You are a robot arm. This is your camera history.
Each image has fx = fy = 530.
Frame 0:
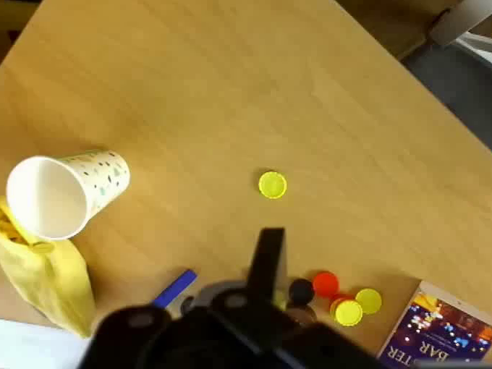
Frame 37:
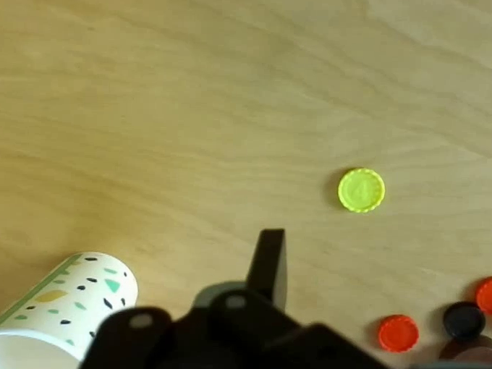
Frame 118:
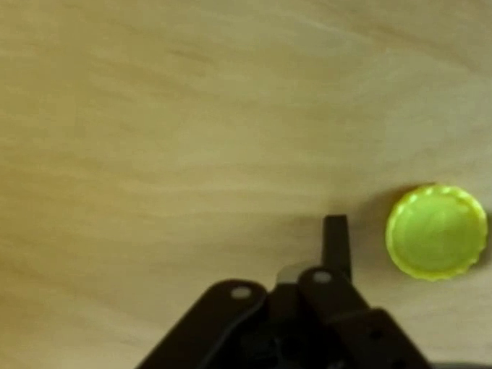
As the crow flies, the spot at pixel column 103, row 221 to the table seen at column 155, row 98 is 4.4cm.
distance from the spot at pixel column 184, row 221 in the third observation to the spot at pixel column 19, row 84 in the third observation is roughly 6.1cm
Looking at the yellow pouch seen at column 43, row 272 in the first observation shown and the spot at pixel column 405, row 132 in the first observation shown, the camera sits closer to the spot at pixel column 405, row 132 in the first observation shown.
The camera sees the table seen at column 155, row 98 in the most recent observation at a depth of 15.9cm.
